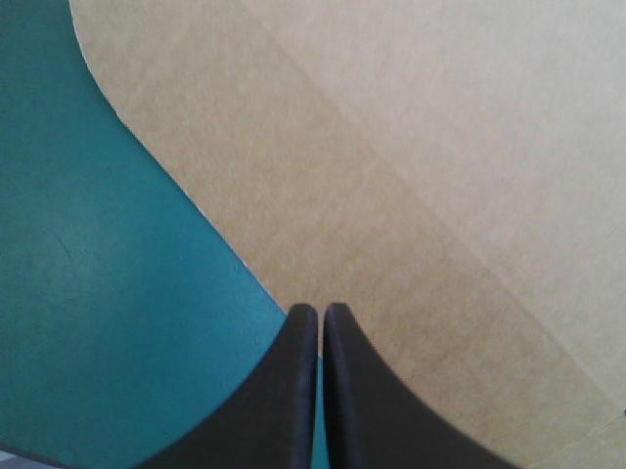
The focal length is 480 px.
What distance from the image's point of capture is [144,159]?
28.6 centimetres

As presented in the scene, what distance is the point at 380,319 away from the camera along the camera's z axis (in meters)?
0.259

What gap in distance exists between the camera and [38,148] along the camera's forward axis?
295 millimetres

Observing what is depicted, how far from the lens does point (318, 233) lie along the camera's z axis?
0.269 meters

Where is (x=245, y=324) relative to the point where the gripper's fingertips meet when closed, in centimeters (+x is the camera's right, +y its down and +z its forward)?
(-3.8, 3.0, 14.4)

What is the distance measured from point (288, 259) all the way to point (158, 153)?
3.91 inches

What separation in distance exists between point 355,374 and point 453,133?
210mm

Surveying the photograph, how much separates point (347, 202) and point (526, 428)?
0.481 feet

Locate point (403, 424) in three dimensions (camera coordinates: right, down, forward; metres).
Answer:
(0.013, 0.031, 0.070)

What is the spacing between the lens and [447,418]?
0.821 ft

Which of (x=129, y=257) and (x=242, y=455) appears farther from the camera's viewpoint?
(x=129, y=257)

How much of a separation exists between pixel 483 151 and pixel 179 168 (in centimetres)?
17.3

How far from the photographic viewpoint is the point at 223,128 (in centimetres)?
28.2

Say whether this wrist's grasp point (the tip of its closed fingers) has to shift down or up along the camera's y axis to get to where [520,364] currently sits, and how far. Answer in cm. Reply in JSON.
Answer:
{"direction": "down", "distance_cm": 4.6}

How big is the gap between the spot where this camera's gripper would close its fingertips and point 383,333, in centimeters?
14.5

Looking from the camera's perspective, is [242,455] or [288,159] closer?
[242,455]

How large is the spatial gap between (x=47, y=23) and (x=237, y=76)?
0.129m

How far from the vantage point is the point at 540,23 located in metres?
0.267

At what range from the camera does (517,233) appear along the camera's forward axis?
0.257m

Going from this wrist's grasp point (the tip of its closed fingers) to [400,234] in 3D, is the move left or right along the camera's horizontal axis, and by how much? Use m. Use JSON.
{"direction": "right", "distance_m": 0.047}

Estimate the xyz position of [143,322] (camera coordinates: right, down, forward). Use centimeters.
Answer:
(-9.5, 6.3, 27.4)

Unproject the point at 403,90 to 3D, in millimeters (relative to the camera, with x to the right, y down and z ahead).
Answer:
(52, -69, 276)

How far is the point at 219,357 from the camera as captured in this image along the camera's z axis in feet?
0.872

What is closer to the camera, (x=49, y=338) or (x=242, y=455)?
(x=242, y=455)

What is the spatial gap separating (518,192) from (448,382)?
107 mm
